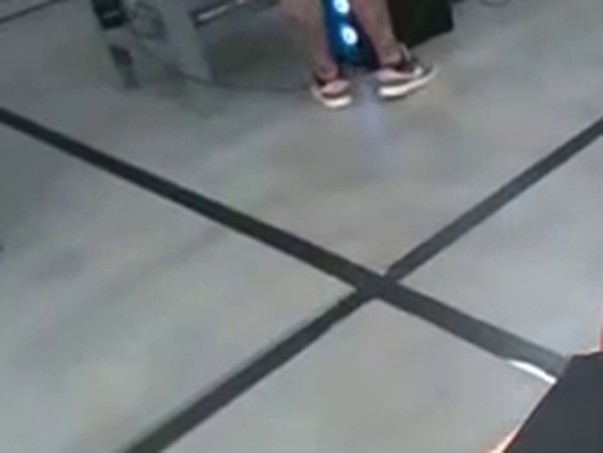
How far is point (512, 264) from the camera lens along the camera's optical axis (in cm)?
232.0

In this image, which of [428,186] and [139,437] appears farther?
[428,186]

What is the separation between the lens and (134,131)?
12.155 feet

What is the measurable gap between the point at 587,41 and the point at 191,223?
5.197 feet

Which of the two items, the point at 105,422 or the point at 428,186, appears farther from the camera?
the point at 428,186

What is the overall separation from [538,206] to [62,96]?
236.6cm

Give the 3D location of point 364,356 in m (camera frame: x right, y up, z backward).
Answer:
(0.151, -0.299, -2.191)

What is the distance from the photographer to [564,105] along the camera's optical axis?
117.48 inches

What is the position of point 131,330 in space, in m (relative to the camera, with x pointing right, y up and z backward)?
(-0.410, -0.264, -2.558)

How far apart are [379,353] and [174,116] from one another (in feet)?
5.914

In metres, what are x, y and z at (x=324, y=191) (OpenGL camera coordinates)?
(0.081, 0.105, -2.916)

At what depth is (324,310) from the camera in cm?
239.8

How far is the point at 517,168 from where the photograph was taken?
2.722 meters

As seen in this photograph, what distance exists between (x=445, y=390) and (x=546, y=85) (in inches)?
59.63

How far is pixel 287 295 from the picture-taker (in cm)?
249.6

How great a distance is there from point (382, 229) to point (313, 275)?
0.804 feet

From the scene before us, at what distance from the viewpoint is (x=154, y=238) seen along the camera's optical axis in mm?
2954

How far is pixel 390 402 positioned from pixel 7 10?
4124 millimetres

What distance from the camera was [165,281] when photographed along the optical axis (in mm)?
2724

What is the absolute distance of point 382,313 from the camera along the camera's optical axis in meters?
2.314
